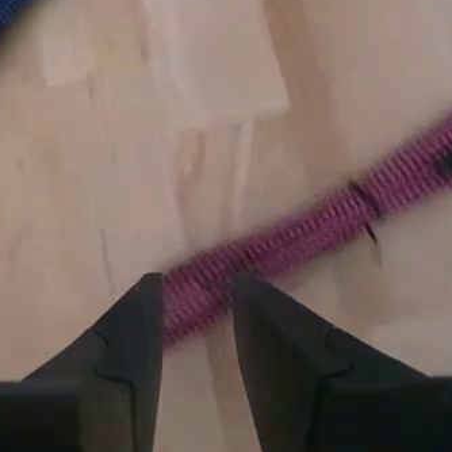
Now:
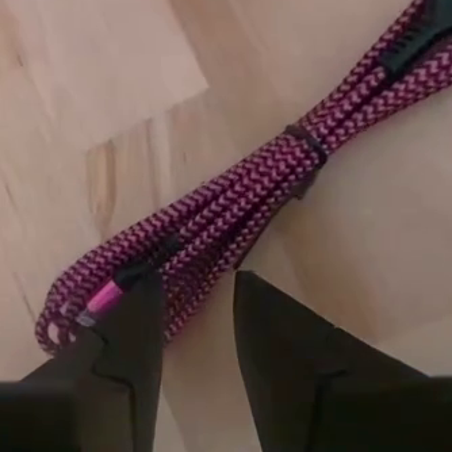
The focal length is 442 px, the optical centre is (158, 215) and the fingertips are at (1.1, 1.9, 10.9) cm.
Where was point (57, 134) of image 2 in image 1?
[161, 115]
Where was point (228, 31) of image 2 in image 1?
[312, 70]
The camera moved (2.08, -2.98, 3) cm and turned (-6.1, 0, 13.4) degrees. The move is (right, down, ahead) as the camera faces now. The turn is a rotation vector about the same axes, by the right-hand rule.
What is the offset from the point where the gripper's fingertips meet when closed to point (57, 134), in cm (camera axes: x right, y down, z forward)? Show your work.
In image 1: (161, 115)
Lens distortion: small
With the camera's turn undone = (161, 115) rotated by (6.1, 0, -13.4) degrees = (132, 67)
Parallax in x = 132 - 57 = 75 px
Pixels from centre = 132 - 158 = -26 px
Depth = (focal length * move right - pixels from centre * move ahead) / parallax = (442 * 2.08 - (-26) * 3) / 75 = (919.36 - (-78)) / 75 = 997.36 / 75 = 13.3 cm
Right of the camera = (x - centre x) * depth / focal length = (57 - 158) * 13.3 / 442 = -3.0 cm
Down from the camera = (y - centre y) * depth / focal length = (134 - 215) * 13.3 / 442 = -2.4 cm
From the fingertips = (right, down, depth) - fingertips = (-3.0, -2.4, 13.3) - (1.1, 1.9, 10.9) = (-4.1, -4.3, 2.4) cm
Between the fingers? no
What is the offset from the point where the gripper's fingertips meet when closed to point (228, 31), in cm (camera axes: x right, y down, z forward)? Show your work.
In image 1: (312, 70)
Lens distortion: small
With the camera's turn undone = (312, 70) rotated by (6.1, 0, -13.4) degrees = (274, -18)
Parallax in y = -18 - 31 = -49 px
Pixels from centre = -18 - 215 = -233 px
Depth = (focal length * move down - pixels from centre * move ahead) / parallax = (442 * (-2.98) - (-233) * 3) / (-49) = (-1317.16 - (-699)) / (-49) = -618.16 / (-49) = 12.6 cm
Right of the camera = (x - centre x) * depth / focal length = (228 - 158) * 12.6 / 442 = 2.0 cm
Down from the camera = (y - centre y) * depth / focal length = (31 - 215) * 12.6 / 442 = -5.2 cm
From the fingertips = (right, down, depth) - fingertips = (2.0, -5.2, 12.6) - (1.1, 1.9, 10.9) = (0.9, -7.1, 1.7) cm
Between the fingers? no
